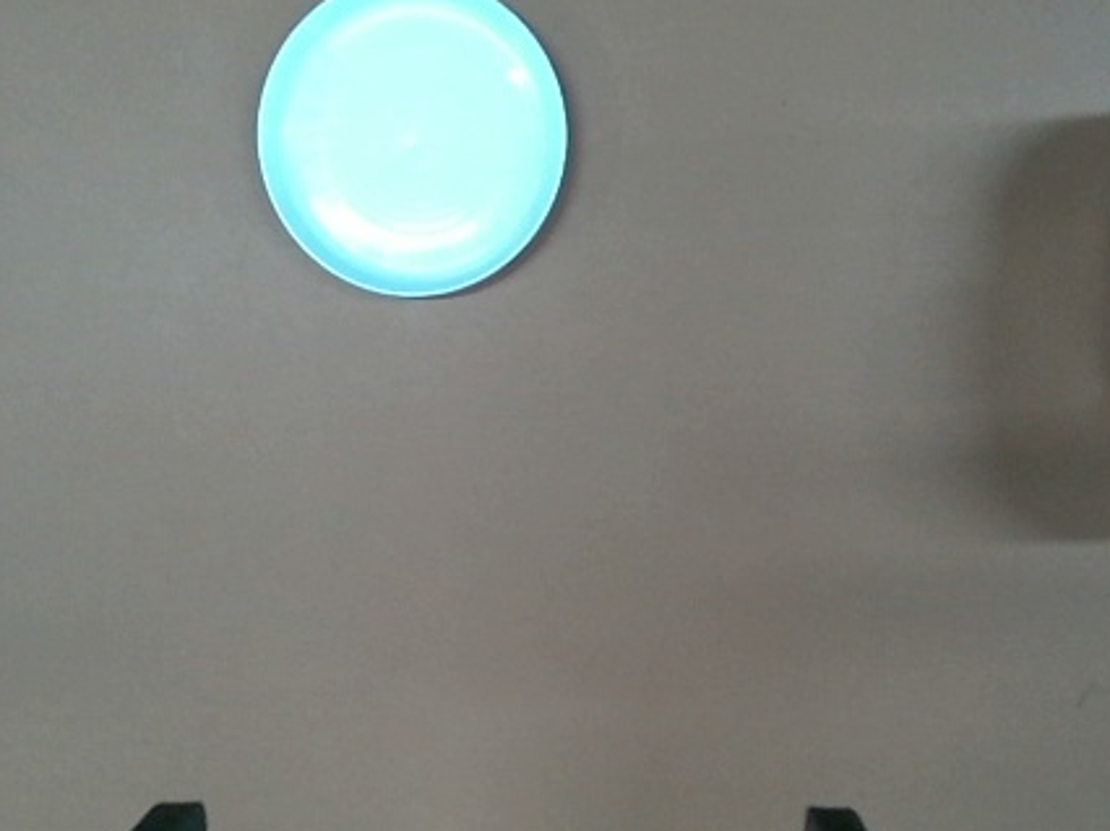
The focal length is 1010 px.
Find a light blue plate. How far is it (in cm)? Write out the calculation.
Pixel: (412, 108)
Edge pixels: (259, 135), (566, 135)
Apparent span = 566 - 259 = 307 px
Actual span ≈ 18.5 cm
Depth = focal length × actual span / apparent span = 1010 × 18.5 / 307 = 60.9 cm
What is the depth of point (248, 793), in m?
0.686
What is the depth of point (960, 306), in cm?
61.7
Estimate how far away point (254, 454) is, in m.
0.650
